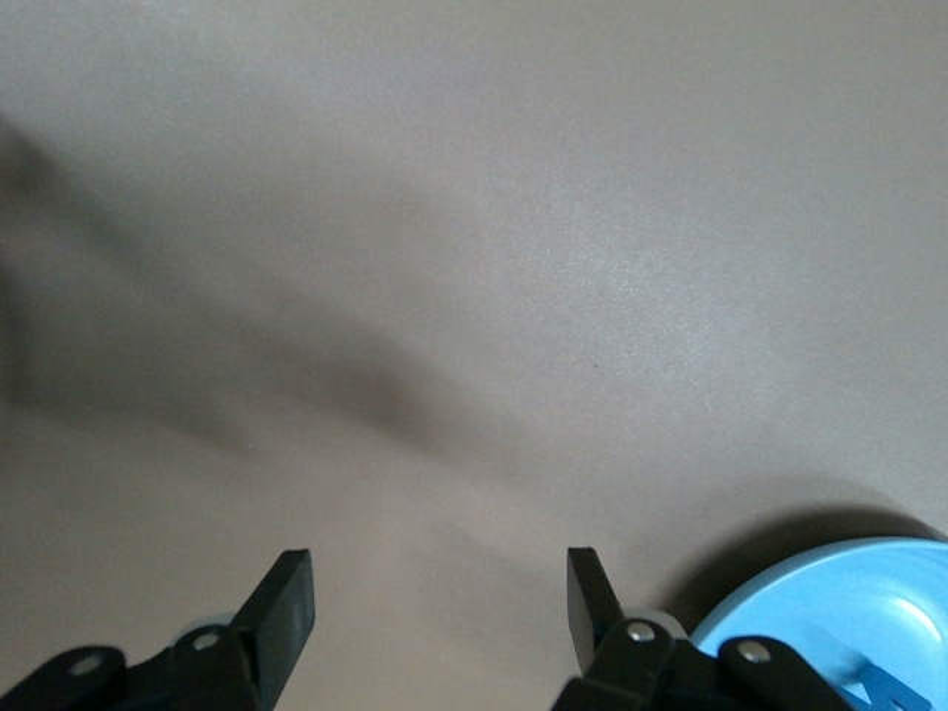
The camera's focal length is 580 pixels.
[INFO] the blue plate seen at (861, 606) L/R of the jaws: right
[INFO] TCP approach offset of the blue plate: 0.087 meters
[INFO] the blue plate vertical misalignment, end effector frame: down by 0.065 meters
